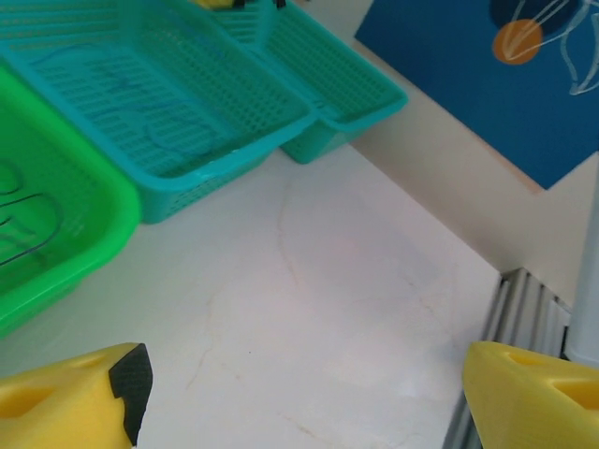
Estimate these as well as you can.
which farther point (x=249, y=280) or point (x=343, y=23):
Point (x=343, y=23).
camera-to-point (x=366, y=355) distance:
39 cm.
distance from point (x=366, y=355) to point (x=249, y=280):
15 cm.
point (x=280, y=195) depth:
50 cm.
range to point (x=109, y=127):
43 cm.
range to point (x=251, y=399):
32 cm.
